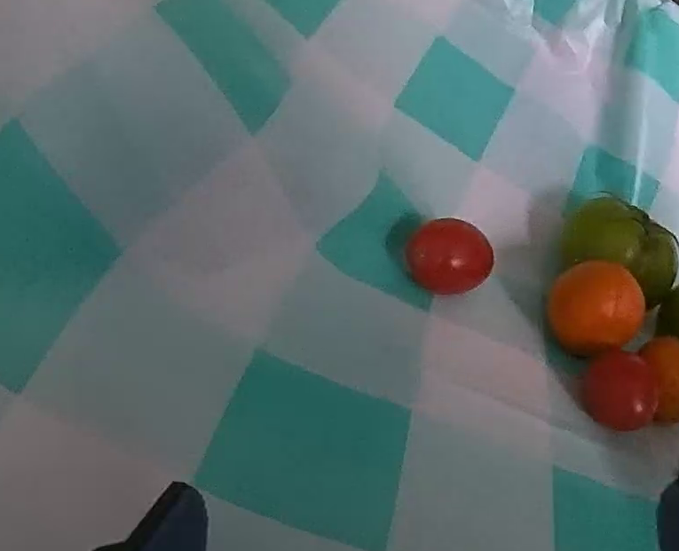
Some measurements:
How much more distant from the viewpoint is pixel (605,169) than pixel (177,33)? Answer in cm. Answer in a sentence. Pixel (605,169) is 14.2 centimeters farther back.
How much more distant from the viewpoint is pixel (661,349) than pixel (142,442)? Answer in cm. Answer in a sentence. Pixel (661,349) is 7.1 centimeters farther back.
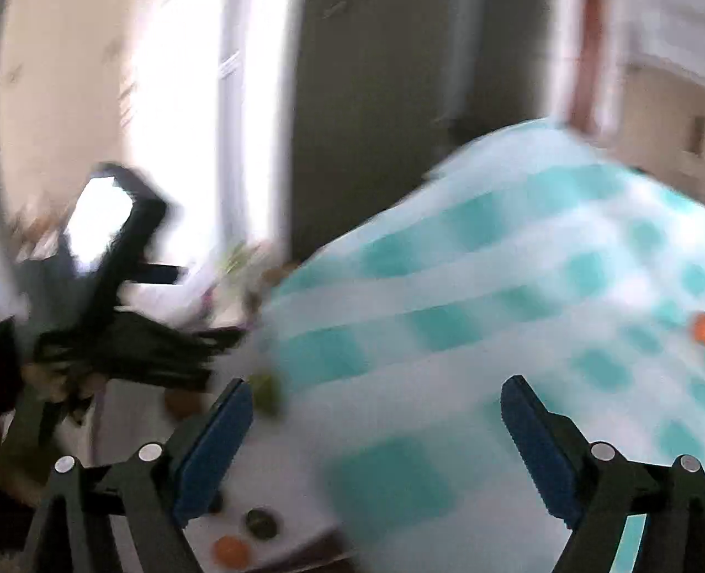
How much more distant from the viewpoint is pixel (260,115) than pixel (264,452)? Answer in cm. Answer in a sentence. Pixel (260,115) is 71.8 centimeters farther back.
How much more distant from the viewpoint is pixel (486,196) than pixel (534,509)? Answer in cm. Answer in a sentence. Pixel (486,196) is 20.4 centimeters farther back.
